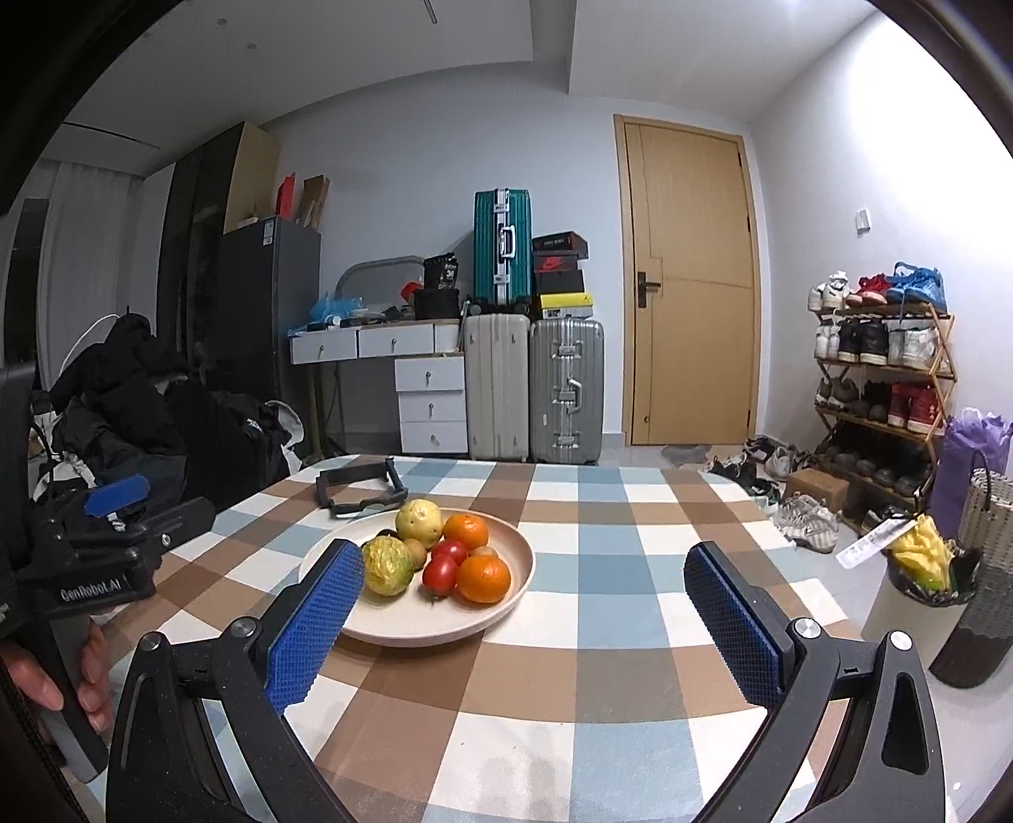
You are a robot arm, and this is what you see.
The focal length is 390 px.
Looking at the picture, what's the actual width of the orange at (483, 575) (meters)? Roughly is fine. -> 0.04 m
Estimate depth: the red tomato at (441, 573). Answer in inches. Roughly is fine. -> 12 in
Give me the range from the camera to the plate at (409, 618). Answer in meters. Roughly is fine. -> 0.27 m
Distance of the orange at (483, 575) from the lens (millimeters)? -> 286 mm
